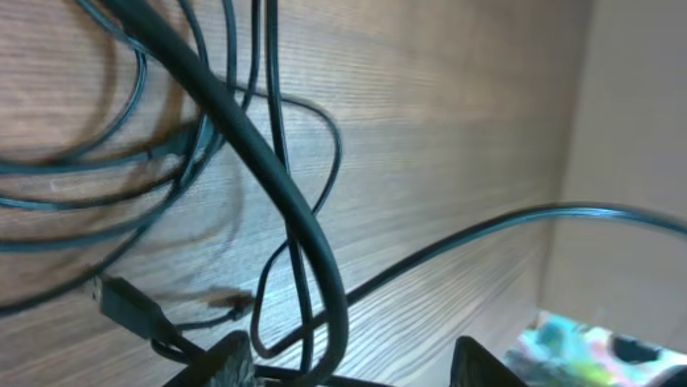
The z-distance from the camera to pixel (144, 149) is 18.0 cm.
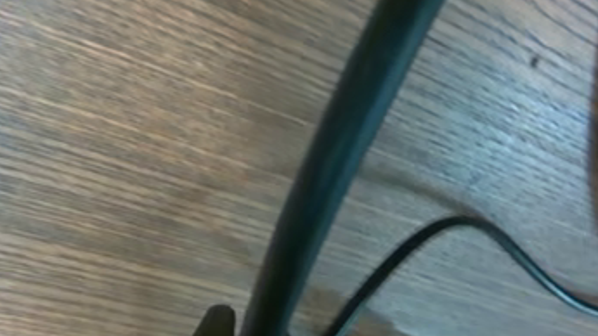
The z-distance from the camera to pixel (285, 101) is 13.0 cm.
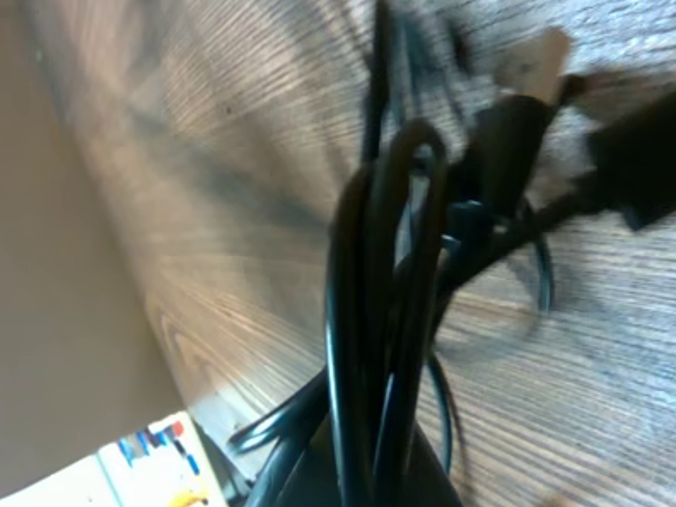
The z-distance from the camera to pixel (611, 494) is 15.5 cm.
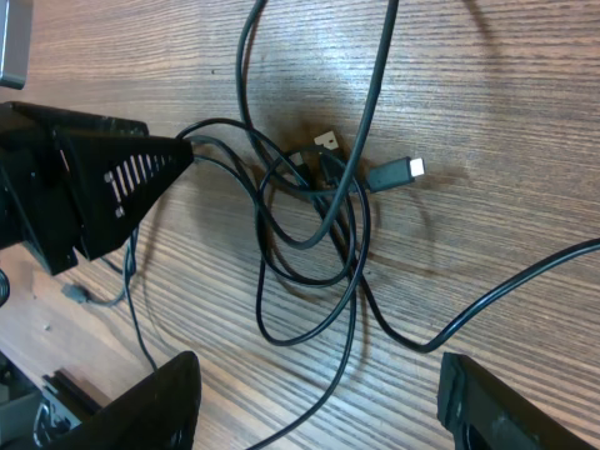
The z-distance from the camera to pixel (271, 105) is 25.8 cm.
